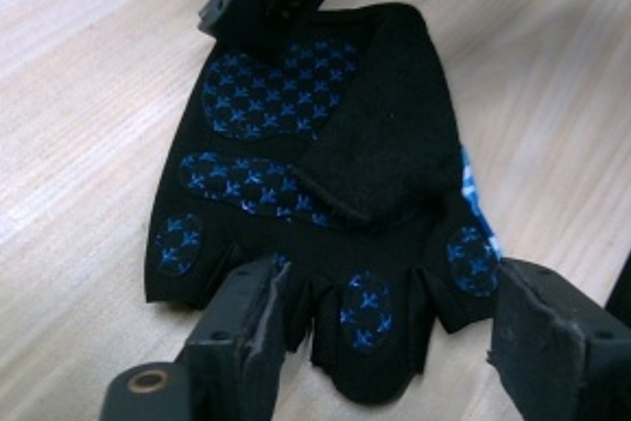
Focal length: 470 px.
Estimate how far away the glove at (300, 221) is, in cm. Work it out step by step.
Physical size ≈ 8.5 cm
Edge pixels: (147, 267), (461, 175)
Size in the image = √((461 − 147)² + (267 − 175)²) = 327 px
Distance from the camera = focal length × physical size ÷ size in the image = 470 × 8.5 ÷ 327 = 12.2 cm
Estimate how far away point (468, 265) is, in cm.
11.6
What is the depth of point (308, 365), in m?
0.11
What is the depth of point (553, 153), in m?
0.15
